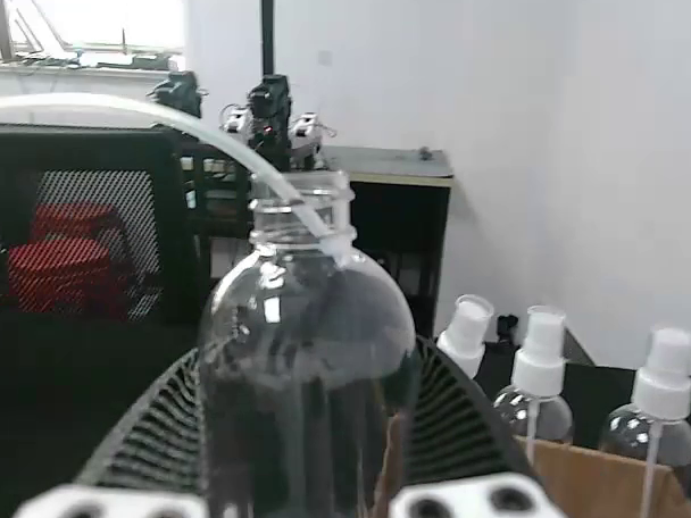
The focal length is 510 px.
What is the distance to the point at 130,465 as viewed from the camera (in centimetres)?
8.6

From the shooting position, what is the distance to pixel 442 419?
9.8 cm

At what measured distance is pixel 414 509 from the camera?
76mm

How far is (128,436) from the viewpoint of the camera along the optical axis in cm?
9.0

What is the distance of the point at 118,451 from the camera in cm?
8.7
